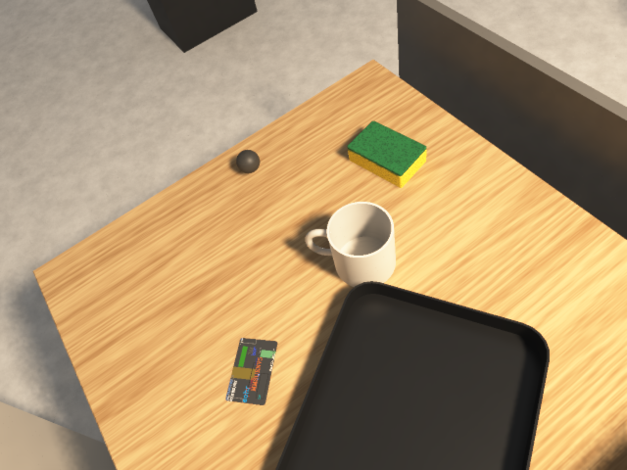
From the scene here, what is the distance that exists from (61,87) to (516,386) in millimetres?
2266

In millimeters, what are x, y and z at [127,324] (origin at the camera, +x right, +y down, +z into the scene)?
(-271, 131, 744)

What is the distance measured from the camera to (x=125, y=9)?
2.494m

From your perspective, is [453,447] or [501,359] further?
[501,359]

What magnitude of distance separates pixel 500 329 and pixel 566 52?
1.581 metres

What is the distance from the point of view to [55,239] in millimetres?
1761

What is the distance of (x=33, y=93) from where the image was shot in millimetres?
2242

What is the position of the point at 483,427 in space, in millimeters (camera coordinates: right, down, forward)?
(196, 222, 589)

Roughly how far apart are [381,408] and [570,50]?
173.1 cm

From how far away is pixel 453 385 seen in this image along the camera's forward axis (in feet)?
2.034

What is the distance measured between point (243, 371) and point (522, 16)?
6.242ft

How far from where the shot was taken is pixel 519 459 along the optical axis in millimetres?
565

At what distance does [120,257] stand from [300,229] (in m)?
0.291

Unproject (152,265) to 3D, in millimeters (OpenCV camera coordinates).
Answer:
(-251, 48, 794)

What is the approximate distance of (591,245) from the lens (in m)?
0.692

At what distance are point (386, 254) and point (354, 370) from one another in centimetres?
15.4

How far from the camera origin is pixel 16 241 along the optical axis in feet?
5.859

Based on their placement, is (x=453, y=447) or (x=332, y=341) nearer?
(x=453, y=447)

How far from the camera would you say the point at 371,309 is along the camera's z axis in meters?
0.691

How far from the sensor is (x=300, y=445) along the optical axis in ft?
2.007
